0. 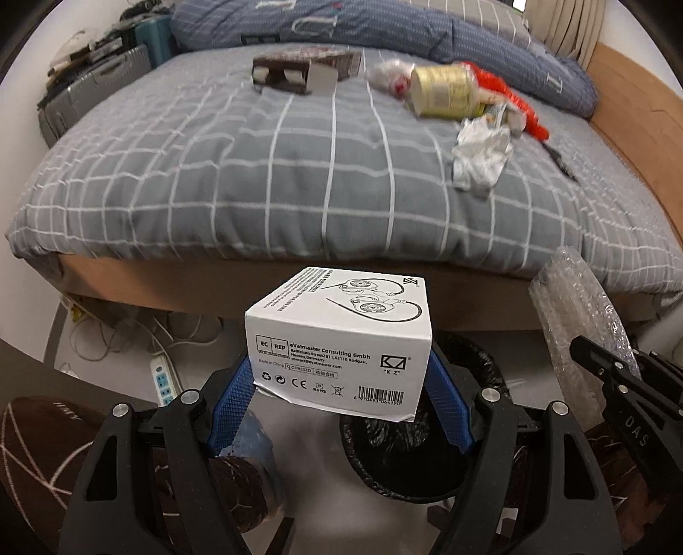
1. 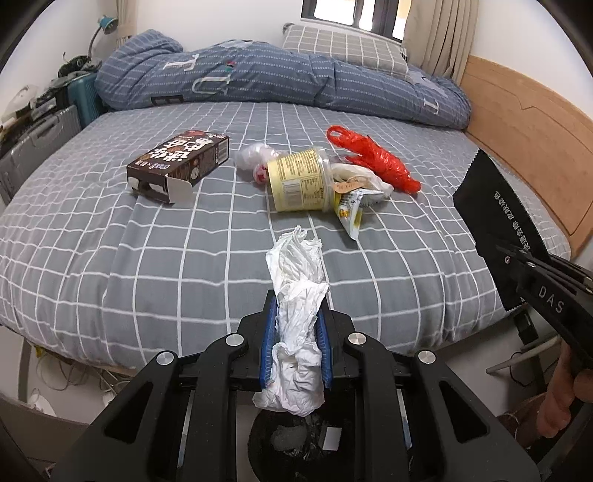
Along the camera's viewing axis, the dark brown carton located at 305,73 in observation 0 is 0.236 meters out.
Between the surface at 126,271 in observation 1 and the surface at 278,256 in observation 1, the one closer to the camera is the surface at 278,256 in observation 1.
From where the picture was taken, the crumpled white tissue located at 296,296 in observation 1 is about 0.106 meters away.
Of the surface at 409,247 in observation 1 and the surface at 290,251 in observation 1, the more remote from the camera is the surface at 409,247 in observation 1.
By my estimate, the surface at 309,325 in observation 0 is 0.088 meters from the camera.
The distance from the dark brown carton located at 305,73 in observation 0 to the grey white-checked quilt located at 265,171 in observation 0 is 0.165 meters.
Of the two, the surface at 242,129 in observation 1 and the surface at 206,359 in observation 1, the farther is the surface at 242,129 in observation 1.
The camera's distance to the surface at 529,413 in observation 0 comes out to 0.064 meters.
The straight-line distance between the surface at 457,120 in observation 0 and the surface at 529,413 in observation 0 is 0.321 meters.
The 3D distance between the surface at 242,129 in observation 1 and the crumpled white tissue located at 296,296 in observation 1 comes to 0.516 meters.
